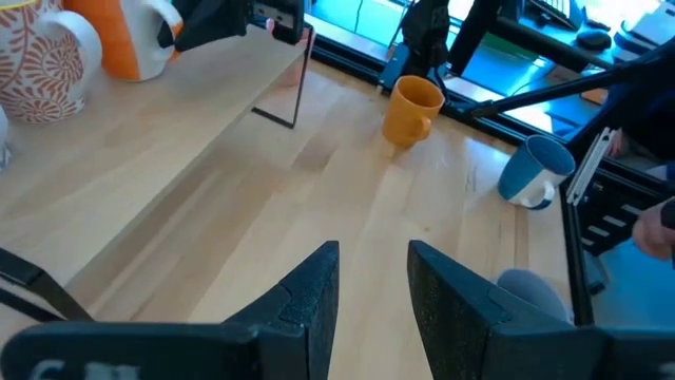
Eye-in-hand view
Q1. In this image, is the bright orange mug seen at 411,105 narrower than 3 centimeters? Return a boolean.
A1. False

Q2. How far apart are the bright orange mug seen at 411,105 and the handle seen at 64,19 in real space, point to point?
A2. About 45.2 centimeters

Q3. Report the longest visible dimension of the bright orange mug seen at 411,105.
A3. About 12.7 centimeters

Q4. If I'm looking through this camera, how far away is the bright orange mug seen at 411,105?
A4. About 56.7 centimeters

